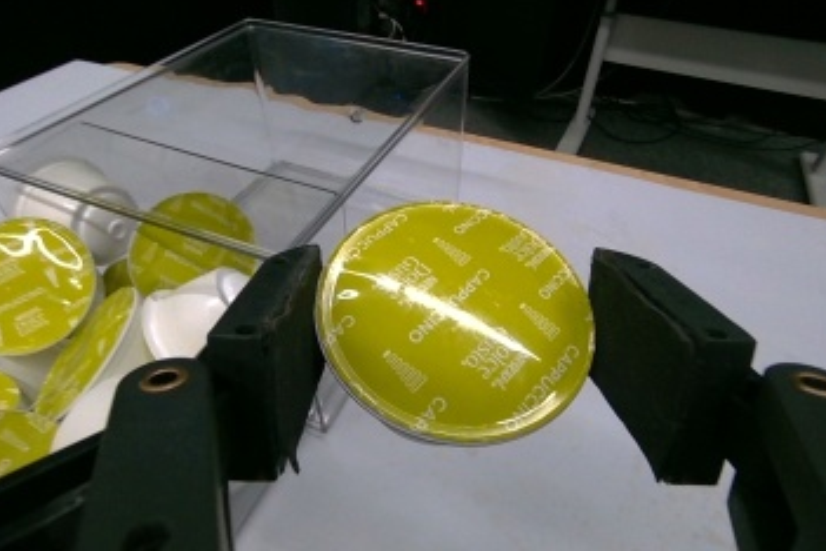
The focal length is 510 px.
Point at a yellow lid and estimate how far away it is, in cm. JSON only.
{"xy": [457, 321], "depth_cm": 8.9}
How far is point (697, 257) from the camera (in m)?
0.335
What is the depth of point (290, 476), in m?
0.225
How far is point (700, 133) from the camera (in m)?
1.807
